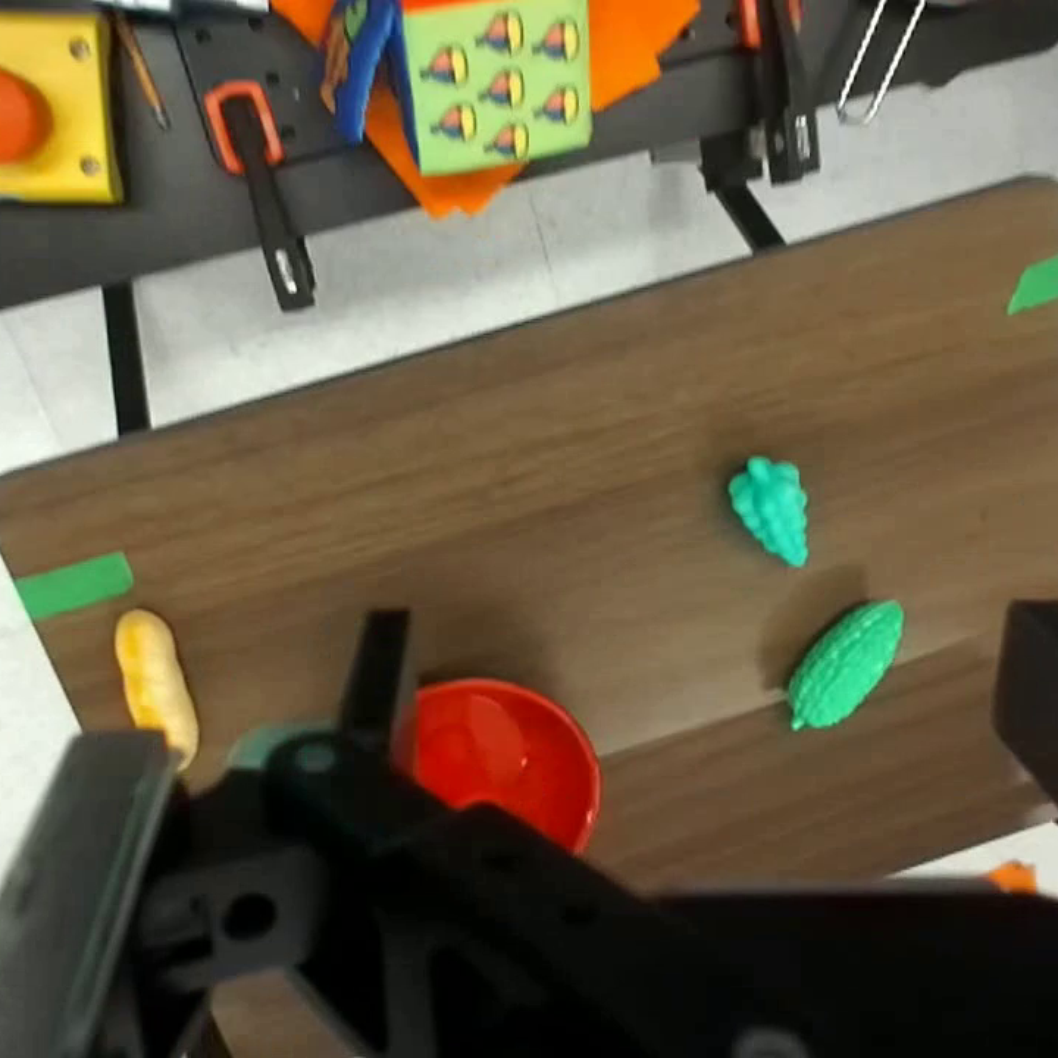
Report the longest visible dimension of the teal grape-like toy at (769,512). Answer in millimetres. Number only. 57
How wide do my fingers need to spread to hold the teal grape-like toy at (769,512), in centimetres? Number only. 4.0
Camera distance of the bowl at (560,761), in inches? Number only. 25.9
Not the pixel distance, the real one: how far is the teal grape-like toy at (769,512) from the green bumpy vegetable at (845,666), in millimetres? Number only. 134
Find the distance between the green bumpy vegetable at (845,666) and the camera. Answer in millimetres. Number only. 681
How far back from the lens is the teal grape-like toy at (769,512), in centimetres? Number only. 61.3
